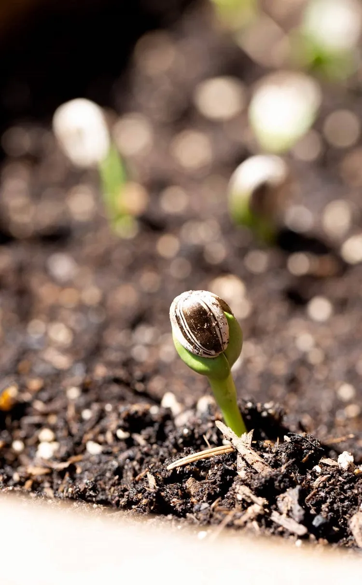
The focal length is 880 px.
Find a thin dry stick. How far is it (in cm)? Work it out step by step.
Location: (201, 455)
Edges: (166, 468), (233, 447)
Apparent span = √((233 − 166)² + (468 − 447)²) = 70 px
Real span ≈ 1.2 cm
Depth = focal length × real span ÷ apparent span = 880 × 1.2 ÷ 70 = 15.1 cm
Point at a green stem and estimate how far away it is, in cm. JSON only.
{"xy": [228, 403], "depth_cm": 14.6}
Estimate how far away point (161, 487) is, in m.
0.142
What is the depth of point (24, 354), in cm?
19.1
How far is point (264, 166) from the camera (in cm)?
21.5
